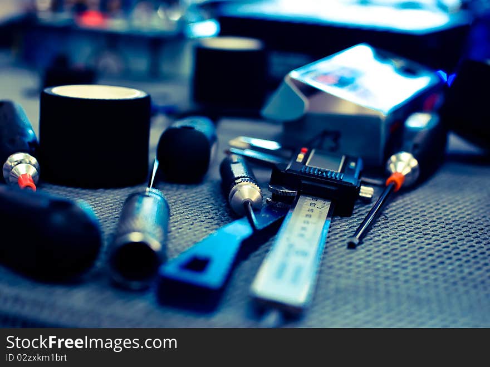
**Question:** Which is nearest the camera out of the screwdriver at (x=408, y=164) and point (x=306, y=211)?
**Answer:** Point (x=306, y=211).

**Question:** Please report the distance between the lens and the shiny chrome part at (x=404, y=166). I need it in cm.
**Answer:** 48.8 cm.

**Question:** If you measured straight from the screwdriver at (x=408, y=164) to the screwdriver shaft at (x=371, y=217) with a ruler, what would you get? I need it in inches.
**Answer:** 2.9 in.

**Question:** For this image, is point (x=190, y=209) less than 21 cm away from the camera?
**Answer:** No.

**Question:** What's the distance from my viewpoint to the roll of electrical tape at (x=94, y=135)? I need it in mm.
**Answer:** 430 mm.

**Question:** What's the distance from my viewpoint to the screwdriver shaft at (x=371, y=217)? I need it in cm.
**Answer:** 43.4 cm.

